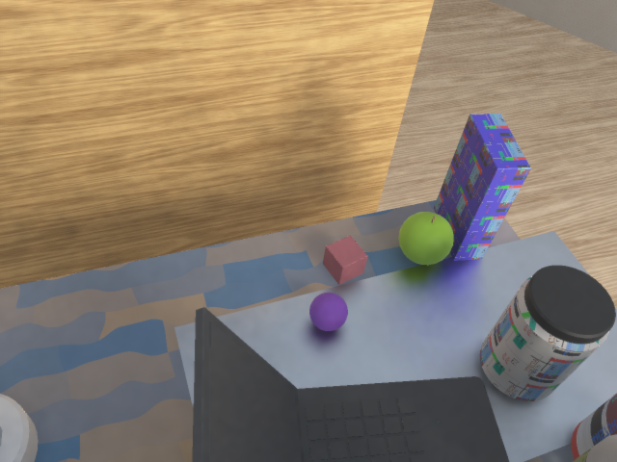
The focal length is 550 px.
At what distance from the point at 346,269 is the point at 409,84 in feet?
1.476

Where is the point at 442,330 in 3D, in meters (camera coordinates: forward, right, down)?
(0.635, 0.155, 0.115)

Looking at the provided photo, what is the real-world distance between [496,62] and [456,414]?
2.391m

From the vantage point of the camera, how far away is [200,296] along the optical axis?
2.090 ft

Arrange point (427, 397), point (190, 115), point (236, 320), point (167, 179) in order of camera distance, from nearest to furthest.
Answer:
point (427, 397) < point (236, 320) < point (190, 115) < point (167, 179)

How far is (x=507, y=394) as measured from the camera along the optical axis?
58.2cm

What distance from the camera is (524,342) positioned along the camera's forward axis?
0.521 m

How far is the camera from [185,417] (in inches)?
21.53

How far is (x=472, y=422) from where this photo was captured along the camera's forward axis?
0.556 meters

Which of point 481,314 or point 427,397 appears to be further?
point 481,314

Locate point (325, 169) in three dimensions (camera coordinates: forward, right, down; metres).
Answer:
(1.052, 0.032, -0.117)

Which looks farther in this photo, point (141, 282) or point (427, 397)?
point (141, 282)

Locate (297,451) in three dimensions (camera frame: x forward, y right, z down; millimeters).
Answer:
(507, -10, 203)

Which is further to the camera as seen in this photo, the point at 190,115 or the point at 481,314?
the point at 190,115

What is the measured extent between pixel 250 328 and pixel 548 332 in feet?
1.001

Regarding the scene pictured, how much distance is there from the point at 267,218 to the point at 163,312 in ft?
1.661

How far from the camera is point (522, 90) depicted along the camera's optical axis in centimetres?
247.5

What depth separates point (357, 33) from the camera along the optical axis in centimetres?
84.0

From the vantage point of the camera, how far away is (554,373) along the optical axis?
0.531m

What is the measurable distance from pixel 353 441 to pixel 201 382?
0.690 ft

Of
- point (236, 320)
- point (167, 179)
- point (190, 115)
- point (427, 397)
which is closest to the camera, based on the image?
point (427, 397)

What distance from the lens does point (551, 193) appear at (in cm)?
206.2

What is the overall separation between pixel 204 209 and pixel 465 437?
25.31 inches
